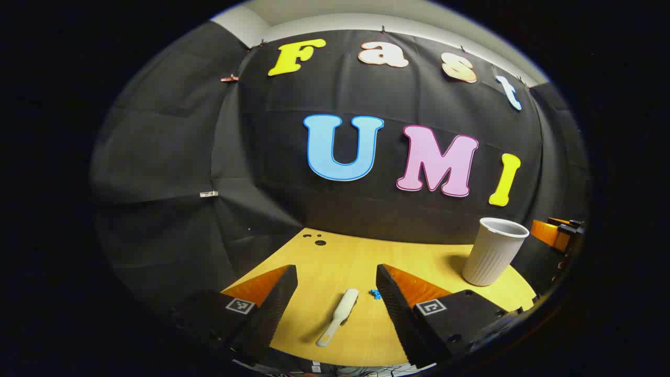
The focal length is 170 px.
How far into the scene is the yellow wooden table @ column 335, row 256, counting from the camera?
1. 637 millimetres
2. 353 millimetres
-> 1
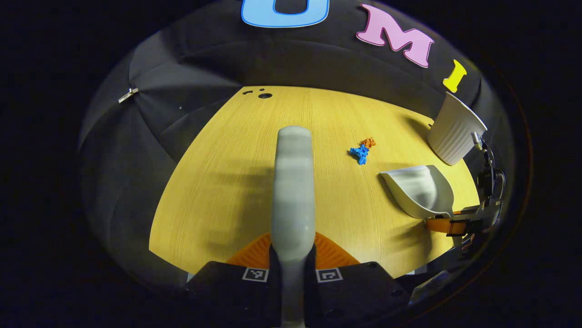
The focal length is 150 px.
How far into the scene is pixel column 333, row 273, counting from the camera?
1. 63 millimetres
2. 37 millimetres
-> 1
